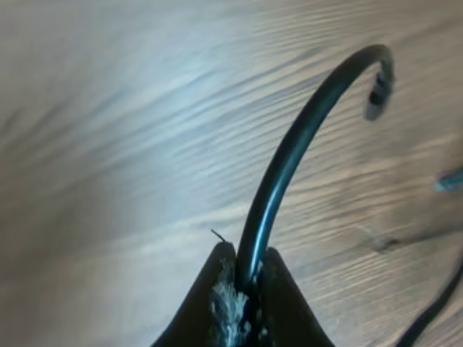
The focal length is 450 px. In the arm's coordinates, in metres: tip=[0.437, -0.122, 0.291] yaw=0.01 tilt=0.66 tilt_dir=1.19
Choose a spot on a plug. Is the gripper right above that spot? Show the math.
Plug: pixel (382, 97)
Where the gripper would land: (151, 200)
Gap right in the image ~ 0.221 m
Gap up in the image ~ 0.100 m
Image right, in the arm's axes = (cos(yaw), sin(yaw)) = (cos(0.01), sin(0.01)) = (1.000, 0.010)
Image up, in the arm's axes = (-sin(yaw), cos(yaw)) = (-0.010, 1.000)
Move = gap right * image right + gap up * image up = 0.221 * (1.000, 0.010) + 0.100 * (-0.010, 1.000) = (0.220, 0.102) m
Target = tip + move = (0.437, -0.122) + (0.220, 0.102) = (0.657, -0.020) m
Length of the move = sqrt(0.220**2 + 0.102**2) = 0.242 m
Lined up (within 0.02 m)? 0.242 >= 0.02, so no
